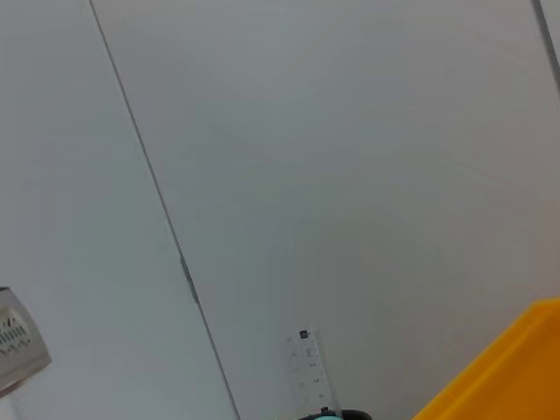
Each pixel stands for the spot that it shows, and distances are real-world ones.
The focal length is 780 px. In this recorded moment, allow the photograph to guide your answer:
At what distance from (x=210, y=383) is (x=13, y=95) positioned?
0.38m

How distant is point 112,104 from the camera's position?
2.523 ft

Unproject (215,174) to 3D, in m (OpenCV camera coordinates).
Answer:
(-0.058, -0.032, 0.708)

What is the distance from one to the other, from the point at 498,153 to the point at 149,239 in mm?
381

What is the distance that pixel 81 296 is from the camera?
0.89 m

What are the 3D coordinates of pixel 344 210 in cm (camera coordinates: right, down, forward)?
(5.2, 0.1, 63.1)

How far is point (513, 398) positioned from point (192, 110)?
1.268 feet

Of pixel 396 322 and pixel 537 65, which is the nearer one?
pixel 537 65

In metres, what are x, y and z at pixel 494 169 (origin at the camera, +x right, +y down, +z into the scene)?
(0.149, -0.028, 0.545)

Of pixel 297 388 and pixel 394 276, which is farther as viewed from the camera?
pixel 394 276

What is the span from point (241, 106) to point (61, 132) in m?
0.26

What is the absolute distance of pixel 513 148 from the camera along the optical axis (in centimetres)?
53.3

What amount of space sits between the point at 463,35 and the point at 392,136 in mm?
91

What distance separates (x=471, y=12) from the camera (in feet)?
1.73

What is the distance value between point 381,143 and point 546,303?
16.8 centimetres

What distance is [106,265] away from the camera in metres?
0.84

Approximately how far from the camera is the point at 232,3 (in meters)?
0.65

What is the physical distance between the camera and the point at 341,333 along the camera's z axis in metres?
0.67

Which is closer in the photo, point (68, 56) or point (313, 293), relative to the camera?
point (313, 293)

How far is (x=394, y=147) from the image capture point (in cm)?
58.8

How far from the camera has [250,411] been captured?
0.76 meters

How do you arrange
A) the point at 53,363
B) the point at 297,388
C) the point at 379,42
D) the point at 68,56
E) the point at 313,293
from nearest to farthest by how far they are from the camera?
the point at 297,388 → the point at 379,42 → the point at 313,293 → the point at 68,56 → the point at 53,363

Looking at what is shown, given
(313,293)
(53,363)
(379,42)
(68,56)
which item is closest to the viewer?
(379,42)
